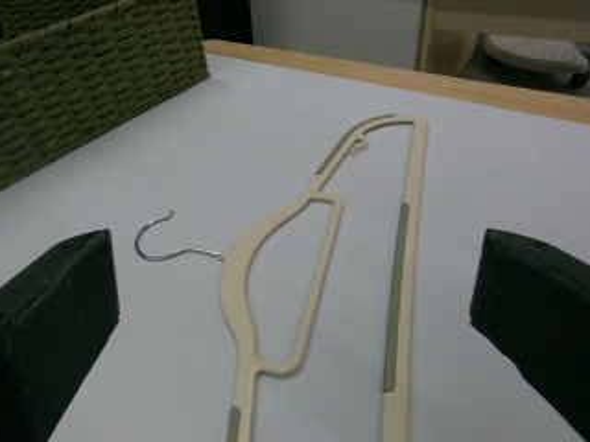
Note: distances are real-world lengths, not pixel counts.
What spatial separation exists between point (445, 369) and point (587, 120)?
0.326 metres

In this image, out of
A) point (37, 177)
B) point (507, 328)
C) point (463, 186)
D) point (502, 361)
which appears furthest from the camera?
point (37, 177)

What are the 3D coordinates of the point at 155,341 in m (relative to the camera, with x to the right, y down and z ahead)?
(-0.085, 0.073, 0.236)

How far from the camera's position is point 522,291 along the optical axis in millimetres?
84

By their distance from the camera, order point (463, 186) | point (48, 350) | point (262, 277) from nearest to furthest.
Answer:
point (48, 350) → point (262, 277) → point (463, 186)

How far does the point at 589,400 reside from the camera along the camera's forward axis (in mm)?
73

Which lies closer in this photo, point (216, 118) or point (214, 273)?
point (214, 273)

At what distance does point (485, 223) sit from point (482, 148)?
0.314 ft

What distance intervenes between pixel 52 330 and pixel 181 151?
35.0 centimetres

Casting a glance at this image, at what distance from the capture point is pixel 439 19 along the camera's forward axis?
4.576 ft

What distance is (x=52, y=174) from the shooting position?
1.267ft

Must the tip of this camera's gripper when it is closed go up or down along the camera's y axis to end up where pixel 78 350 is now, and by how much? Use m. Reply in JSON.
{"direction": "down", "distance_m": 0.018}

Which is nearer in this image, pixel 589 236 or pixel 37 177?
pixel 589 236

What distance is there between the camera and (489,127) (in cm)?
37.8

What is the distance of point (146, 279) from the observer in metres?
0.274

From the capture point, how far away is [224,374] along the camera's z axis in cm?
21.8

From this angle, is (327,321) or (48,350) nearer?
(48,350)

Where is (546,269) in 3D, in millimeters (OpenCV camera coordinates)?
(47, 9, 80)

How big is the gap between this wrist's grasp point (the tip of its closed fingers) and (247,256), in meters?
0.172

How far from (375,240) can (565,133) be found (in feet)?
0.682

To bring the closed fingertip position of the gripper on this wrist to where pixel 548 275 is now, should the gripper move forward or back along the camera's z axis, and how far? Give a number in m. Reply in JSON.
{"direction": "back", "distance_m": 0.034}

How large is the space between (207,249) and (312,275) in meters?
0.081

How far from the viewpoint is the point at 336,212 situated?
307 mm

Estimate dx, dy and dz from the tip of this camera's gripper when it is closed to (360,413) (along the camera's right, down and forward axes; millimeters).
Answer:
(33, 88, 87)

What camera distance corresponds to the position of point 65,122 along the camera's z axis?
0.397 metres

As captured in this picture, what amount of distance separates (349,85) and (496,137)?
17.5 centimetres

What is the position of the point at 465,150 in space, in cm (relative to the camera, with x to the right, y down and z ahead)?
(14.4, -6.1, 35.6)
